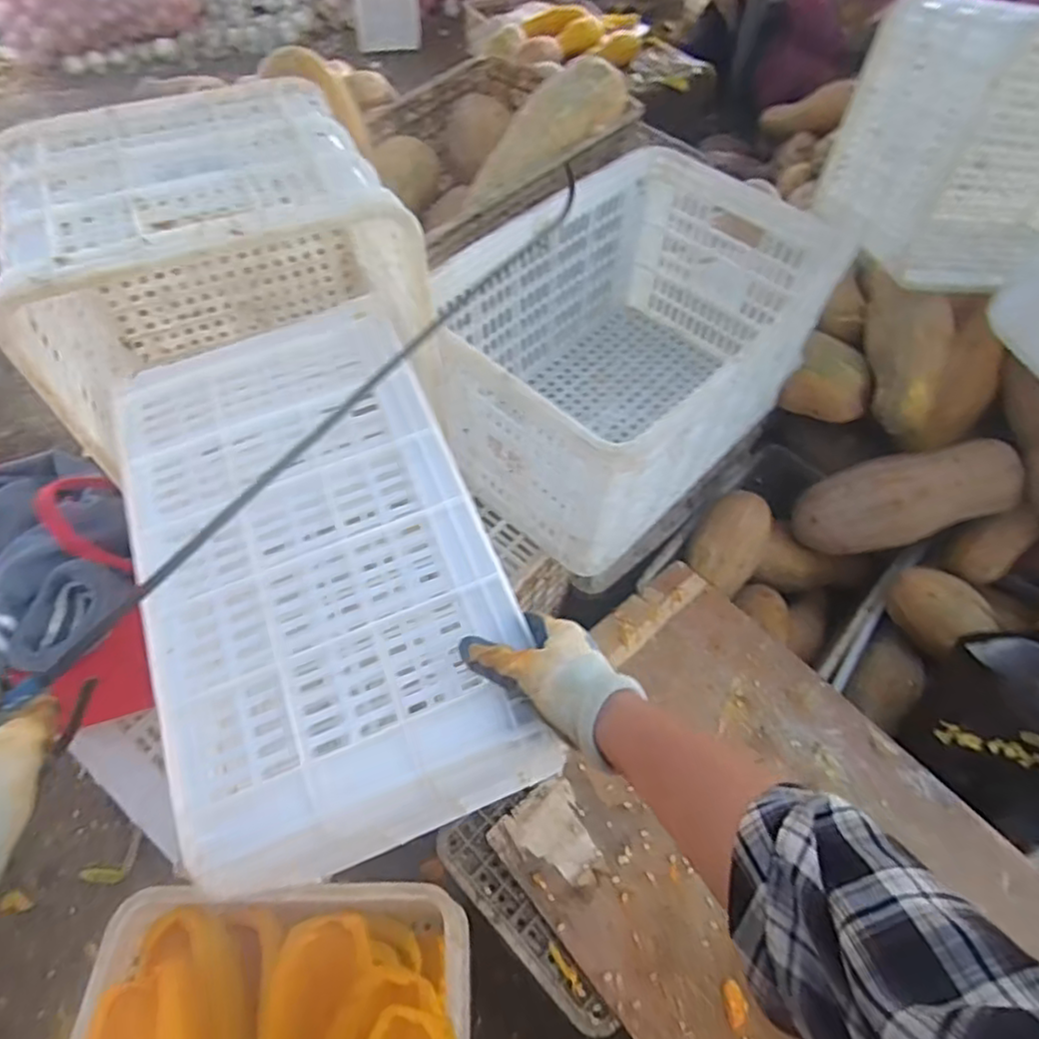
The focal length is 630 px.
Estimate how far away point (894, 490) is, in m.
1.075
